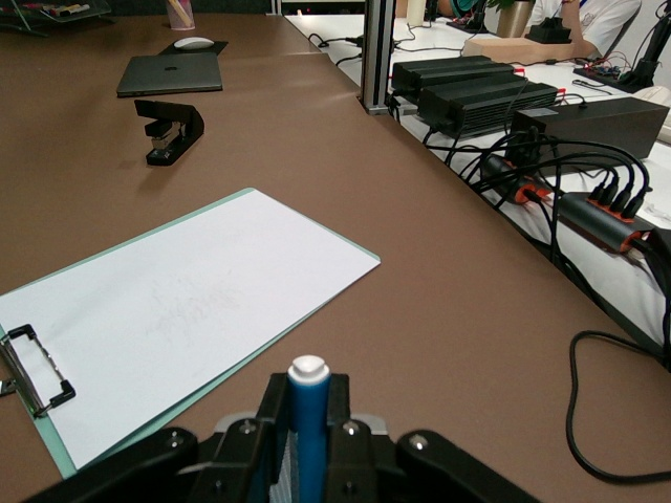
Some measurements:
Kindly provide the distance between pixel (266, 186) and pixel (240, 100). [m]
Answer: Approximately 0.372m
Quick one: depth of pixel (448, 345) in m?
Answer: Approximately 0.339m
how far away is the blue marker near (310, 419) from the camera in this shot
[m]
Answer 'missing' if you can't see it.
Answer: Approximately 0.150m
